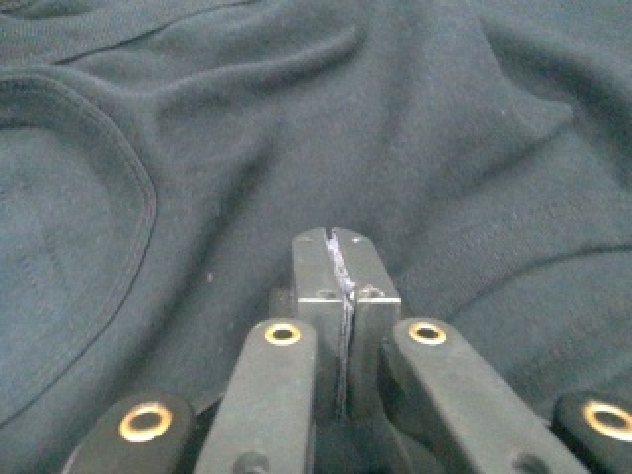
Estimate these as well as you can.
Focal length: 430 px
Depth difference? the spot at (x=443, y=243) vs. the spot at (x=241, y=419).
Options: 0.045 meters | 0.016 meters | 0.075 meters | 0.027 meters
0.075 meters
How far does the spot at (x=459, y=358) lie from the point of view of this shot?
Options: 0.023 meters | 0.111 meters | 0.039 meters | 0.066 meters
0.066 meters
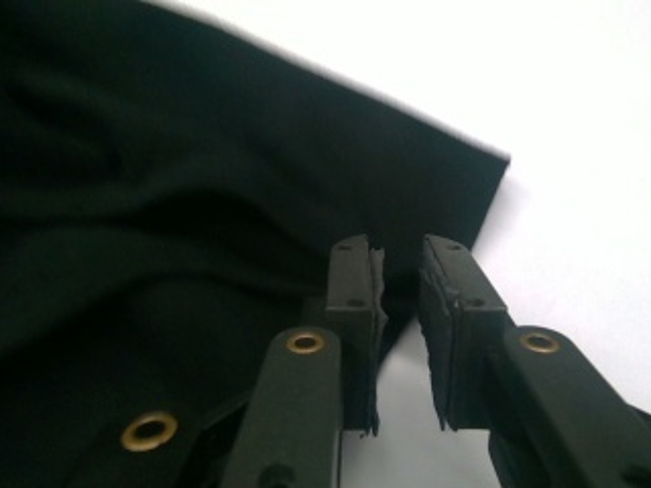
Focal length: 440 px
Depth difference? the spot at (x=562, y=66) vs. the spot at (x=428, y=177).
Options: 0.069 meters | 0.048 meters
0.048 meters
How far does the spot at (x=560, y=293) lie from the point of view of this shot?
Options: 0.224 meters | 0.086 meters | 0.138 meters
0.138 meters
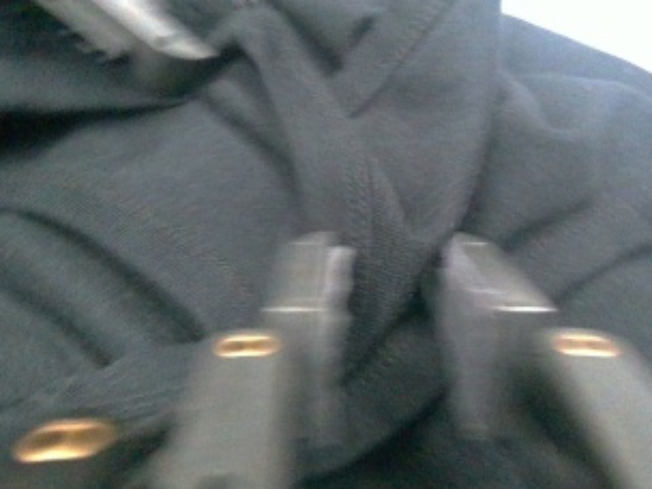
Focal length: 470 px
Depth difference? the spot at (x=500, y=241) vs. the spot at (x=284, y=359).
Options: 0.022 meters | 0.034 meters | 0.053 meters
0.034 meters
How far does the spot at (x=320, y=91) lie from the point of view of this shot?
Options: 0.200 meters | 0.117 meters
0.117 meters
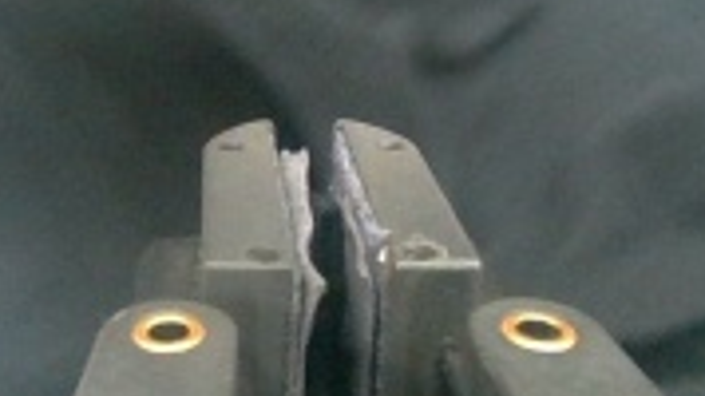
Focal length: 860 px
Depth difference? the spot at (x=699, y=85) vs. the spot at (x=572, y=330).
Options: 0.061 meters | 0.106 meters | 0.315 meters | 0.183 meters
0.183 meters
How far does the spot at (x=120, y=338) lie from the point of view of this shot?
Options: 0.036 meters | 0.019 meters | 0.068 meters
0.068 meters
